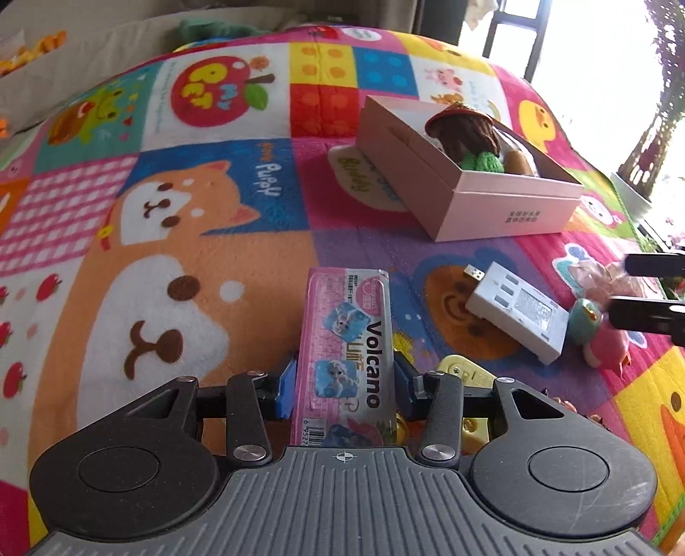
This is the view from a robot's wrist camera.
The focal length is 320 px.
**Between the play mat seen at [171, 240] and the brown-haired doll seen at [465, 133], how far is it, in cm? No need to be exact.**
28 cm

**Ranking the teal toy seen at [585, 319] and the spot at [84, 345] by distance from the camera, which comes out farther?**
the teal toy seen at [585, 319]

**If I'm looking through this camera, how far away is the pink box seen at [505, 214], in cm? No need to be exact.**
26 cm

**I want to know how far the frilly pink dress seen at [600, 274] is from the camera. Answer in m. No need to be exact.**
0.21 m

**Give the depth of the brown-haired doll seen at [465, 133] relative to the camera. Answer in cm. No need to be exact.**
27 cm

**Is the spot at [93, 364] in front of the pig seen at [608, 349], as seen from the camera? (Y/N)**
Y

